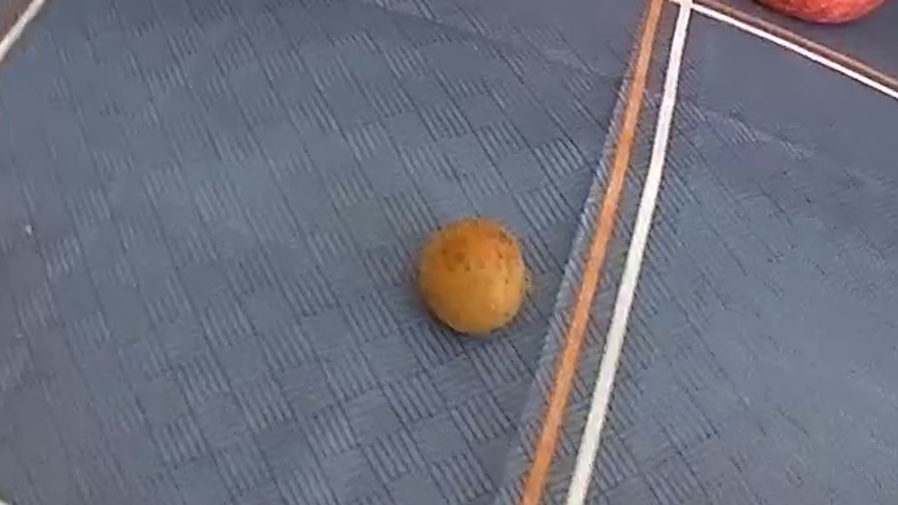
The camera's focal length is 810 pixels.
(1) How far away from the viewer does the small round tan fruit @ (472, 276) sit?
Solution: about 17.5 centimeters
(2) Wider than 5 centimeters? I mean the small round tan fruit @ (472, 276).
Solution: no
